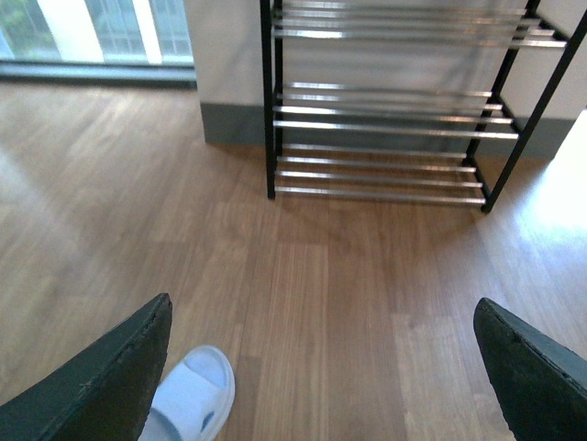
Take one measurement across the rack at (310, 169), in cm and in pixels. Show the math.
Actual size ≈ 52.4 cm
Edges: (264, 106), (546, 106)
Apparent size = 546 − 264 = 282 px
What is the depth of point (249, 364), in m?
0.581
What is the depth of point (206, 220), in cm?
79.4
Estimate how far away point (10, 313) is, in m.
0.634
